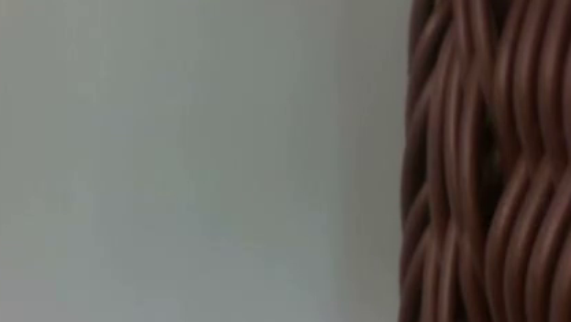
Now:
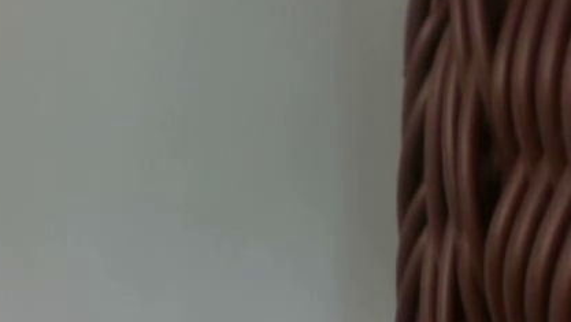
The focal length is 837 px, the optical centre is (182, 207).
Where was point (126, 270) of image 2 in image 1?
[117, 275]
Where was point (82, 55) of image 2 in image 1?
[73, 61]
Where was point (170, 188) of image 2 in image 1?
[161, 193]
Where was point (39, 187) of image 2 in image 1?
[29, 191]
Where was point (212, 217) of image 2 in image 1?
[203, 222]
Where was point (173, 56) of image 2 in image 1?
[163, 62]
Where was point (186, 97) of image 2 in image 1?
[177, 103]
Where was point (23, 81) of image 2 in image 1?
[14, 86]
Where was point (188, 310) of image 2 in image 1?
[178, 315]
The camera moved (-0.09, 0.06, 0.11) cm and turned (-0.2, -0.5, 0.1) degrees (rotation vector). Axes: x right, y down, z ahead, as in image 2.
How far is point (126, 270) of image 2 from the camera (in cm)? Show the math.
In image 1: (117, 275)
Lens distortion: small
Without the rotation = (117, 275) rotated by (0.2, 0.5, -0.1) degrees = (124, 272)
Shift in x = 124 - 126 = -2 px, too small to triangulate
Depth by eye ~ 27.7 cm
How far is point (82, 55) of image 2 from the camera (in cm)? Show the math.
In image 1: (73, 61)
Lens distortion: small
Without the rotation = (73, 61) rotated by (0.2, 0.5, -0.1) degrees = (80, 58)
Shift in y = 58 - 55 = 3 px, too small to triangulate
Depth by eye ~ 26.6 cm
